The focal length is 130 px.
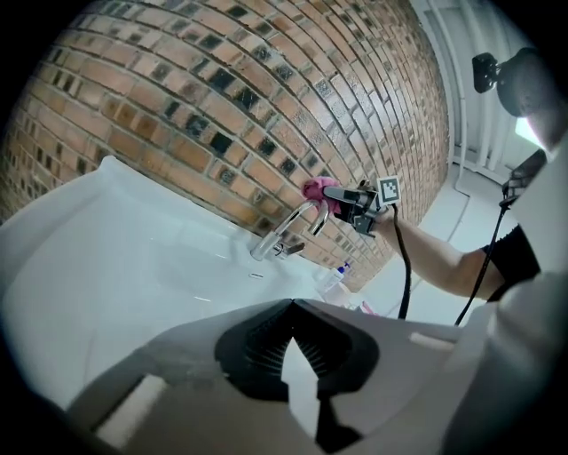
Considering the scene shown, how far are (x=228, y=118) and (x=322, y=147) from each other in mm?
274

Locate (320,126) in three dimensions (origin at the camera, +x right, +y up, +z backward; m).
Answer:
(0.098, 0.300, -0.326)

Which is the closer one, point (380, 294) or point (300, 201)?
point (300, 201)

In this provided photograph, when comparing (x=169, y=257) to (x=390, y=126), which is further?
(x=390, y=126)

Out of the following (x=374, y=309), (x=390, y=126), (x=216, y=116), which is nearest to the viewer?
(x=216, y=116)

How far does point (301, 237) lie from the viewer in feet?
1.758

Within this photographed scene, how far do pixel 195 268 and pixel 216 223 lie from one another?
136 mm

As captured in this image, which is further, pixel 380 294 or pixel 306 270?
pixel 380 294

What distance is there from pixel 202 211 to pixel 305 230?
0.366 meters

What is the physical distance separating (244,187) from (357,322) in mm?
372

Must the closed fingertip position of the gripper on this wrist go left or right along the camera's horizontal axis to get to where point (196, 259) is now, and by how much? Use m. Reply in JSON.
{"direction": "left", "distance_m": 0.229}

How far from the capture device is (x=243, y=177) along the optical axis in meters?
0.337

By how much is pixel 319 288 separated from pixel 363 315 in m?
0.550

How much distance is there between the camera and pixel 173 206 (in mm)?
277

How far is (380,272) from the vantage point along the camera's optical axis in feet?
3.901

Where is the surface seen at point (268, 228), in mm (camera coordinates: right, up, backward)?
(-63, 4, -457)

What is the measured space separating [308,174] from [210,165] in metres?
0.280

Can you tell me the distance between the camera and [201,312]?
0.902 ft

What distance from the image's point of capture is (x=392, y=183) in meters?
0.255

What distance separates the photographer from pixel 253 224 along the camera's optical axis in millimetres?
426

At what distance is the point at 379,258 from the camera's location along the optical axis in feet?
3.281

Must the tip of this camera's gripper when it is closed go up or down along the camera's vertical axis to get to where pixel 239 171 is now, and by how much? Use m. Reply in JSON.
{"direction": "up", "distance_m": 0.208}

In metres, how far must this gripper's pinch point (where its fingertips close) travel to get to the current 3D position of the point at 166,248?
0.309

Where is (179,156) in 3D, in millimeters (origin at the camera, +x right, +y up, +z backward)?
(-257, 176, -247)

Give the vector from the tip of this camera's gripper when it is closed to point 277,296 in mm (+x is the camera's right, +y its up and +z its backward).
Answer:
(-41, -175, -322)

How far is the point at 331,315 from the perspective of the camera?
0.072 metres

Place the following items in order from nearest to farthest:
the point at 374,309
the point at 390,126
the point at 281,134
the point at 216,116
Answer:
the point at 216,116
the point at 281,134
the point at 390,126
the point at 374,309
